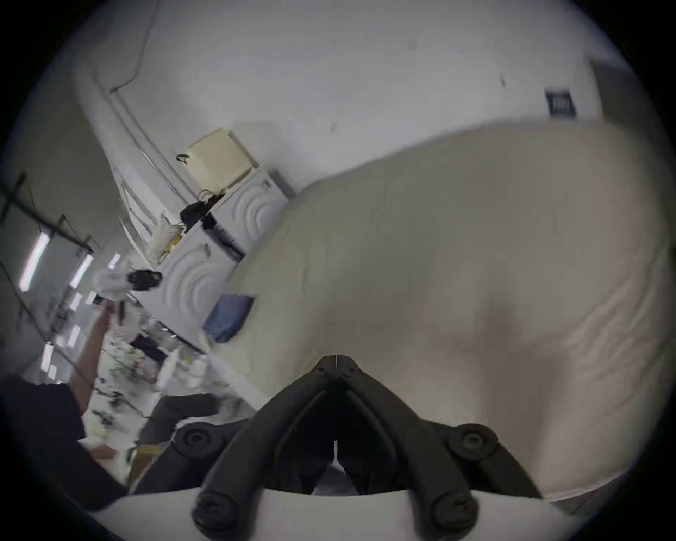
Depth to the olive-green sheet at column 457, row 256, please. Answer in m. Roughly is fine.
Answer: 0.30 meters
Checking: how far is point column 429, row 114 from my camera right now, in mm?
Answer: 730 millimeters
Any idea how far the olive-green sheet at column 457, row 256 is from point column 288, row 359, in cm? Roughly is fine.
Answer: 36 centimeters
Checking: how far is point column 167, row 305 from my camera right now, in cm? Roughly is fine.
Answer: 80 centimeters
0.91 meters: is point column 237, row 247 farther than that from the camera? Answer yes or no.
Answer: yes
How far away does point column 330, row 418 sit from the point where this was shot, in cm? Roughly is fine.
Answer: 8 centimeters
